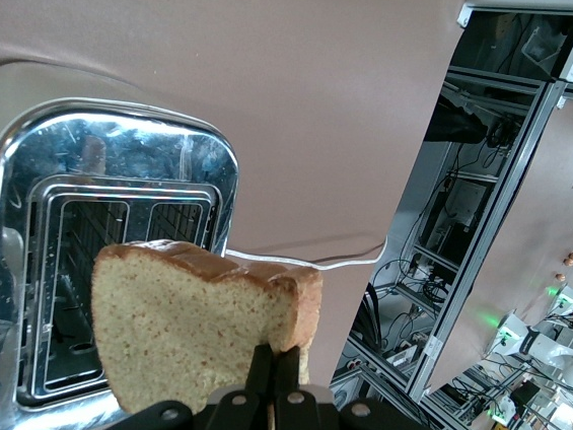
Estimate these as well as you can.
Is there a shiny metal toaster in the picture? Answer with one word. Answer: Yes
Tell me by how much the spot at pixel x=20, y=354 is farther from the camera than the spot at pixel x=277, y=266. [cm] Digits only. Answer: 7.6
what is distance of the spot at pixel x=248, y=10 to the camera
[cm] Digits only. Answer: 43.3
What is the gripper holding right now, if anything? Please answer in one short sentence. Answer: The gripper is holding a slice of bread.
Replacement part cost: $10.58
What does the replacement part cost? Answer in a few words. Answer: $10.58
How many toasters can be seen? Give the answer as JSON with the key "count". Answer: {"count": 1}
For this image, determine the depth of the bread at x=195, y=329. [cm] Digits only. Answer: 17.1
